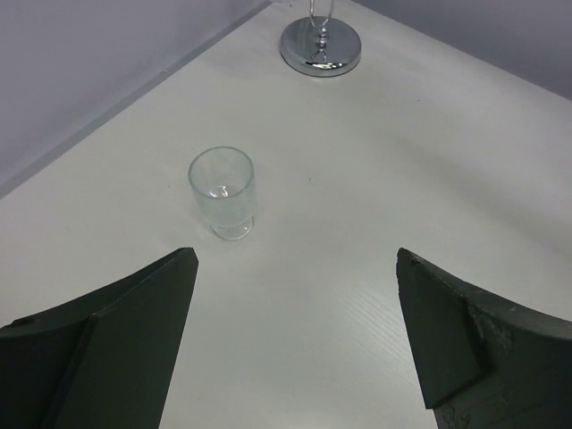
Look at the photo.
Where along the depth axis is the small tumbler at 221,173, counting from the camera in cm? No need to be exact. Don't use digits.
forty centimetres
The small tumbler at 221,173, left of the hand or right of it?
left
